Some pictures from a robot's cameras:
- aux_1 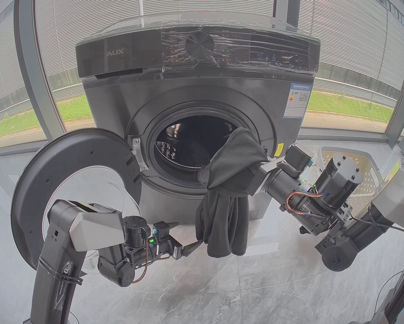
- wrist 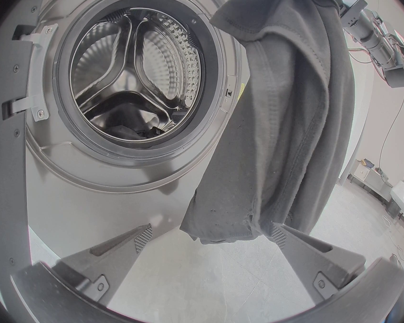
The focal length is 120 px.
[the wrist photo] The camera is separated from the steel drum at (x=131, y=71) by 328 mm.
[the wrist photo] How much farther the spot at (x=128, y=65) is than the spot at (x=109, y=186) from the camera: 118 mm.
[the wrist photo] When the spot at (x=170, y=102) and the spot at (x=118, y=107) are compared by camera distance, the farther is the spot at (x=170, y=102).
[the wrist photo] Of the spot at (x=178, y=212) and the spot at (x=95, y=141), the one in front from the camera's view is the spot at (x=95, y=141).
